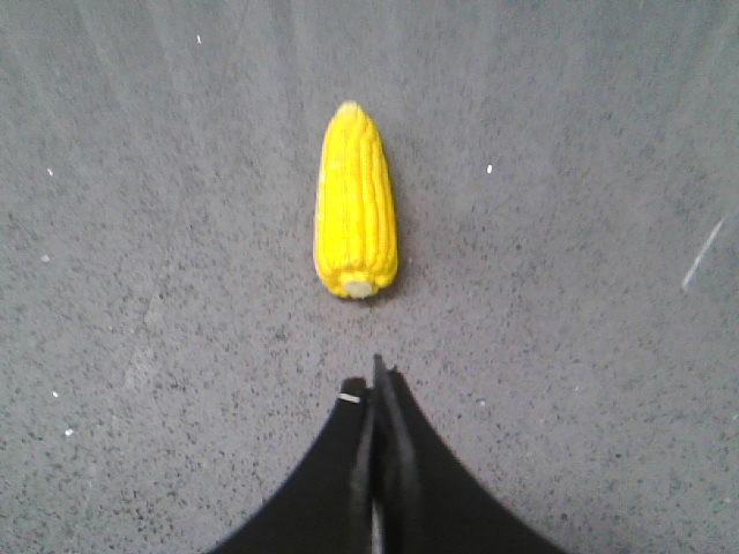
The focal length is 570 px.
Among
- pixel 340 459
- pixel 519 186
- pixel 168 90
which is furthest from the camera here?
pixel 168 90

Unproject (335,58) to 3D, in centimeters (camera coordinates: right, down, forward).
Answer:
(-2.9, -19.4, 54.0)

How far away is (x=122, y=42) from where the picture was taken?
22.05 inches

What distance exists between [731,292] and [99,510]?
0.38 meters

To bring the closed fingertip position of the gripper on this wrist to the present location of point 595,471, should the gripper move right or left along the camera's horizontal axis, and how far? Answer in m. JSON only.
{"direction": "right", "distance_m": 0.112}

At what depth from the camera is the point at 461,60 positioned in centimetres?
53.5

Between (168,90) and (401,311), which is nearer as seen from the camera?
(401,311)

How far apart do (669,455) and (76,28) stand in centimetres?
62.6

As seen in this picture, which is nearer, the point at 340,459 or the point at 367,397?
the point at 340,459

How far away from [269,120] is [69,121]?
0.17 metres

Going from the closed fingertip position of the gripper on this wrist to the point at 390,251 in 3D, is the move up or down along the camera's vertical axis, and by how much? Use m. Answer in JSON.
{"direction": "up", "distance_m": 0.039}

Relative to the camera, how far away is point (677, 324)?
0.34 metres

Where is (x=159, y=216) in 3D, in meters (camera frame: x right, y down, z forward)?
(-0.146, -0.033, 0.404)

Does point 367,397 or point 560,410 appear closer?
point 367,397

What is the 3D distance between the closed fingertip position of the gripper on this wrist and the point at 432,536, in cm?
5.3

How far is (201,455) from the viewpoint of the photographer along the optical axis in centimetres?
29.5

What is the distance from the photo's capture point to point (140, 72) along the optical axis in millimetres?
525

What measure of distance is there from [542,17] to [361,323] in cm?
41.7

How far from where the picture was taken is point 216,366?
1.075 feet

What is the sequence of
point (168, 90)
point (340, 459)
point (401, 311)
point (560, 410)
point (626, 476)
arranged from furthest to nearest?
point (168, 90) > point (401, 311) > point (560, 410) > point (626, 476) > point (340, 459)

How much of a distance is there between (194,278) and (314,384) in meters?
0.11

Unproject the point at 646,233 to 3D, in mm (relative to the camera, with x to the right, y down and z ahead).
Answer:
(191, -20, 391)

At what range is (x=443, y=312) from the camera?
13.81 inches

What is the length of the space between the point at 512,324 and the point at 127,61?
16.91 inches

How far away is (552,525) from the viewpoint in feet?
0.89

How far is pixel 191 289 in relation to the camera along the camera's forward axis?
14.30 inches

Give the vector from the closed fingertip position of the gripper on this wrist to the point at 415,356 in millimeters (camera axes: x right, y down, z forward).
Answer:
(26, 22, 214)
